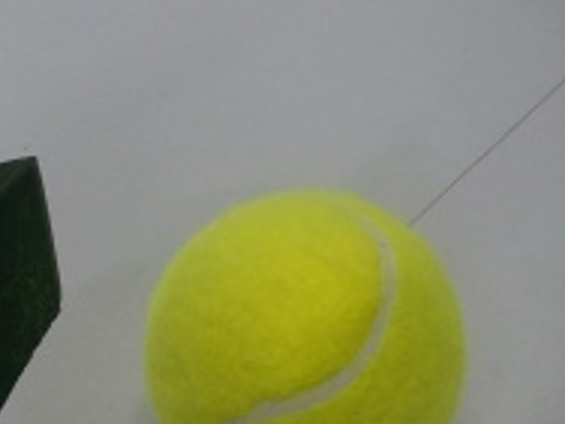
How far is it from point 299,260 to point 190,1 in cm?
14.2

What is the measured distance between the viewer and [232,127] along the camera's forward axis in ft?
0.66

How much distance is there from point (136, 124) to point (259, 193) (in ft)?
0.14

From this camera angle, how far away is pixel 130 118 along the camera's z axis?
201 millimetres

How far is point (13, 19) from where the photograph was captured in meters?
0.22

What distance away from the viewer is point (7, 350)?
8.1 centimetres

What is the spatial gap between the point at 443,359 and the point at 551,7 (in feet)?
0.56

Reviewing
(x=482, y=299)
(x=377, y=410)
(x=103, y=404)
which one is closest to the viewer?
(x=377, y=410)

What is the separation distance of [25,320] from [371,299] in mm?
54

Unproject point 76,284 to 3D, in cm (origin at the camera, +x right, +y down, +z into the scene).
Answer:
(-5.4, 1.9, 17.5)

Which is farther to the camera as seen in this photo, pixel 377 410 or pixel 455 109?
pixel 455 109

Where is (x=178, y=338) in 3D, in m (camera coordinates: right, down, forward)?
(-0.018, 0.022, 0.115)

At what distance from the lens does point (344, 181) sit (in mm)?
195

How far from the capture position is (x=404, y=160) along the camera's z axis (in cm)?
20.1

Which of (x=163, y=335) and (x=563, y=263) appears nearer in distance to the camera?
(x=163, y=335)

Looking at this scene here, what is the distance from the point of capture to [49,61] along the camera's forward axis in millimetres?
209

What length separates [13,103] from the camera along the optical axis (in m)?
0.20

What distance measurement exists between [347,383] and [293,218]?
0.03 m

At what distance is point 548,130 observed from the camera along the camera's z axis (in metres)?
0.21

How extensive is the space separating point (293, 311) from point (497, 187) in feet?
0.37

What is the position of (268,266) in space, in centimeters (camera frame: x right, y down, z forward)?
(-0.2, 0.9, 11.2)

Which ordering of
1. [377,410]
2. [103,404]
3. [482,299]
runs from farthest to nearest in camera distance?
1. [482,299]
2. [103,404]
3. [377,410]

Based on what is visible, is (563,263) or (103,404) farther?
(563,263)
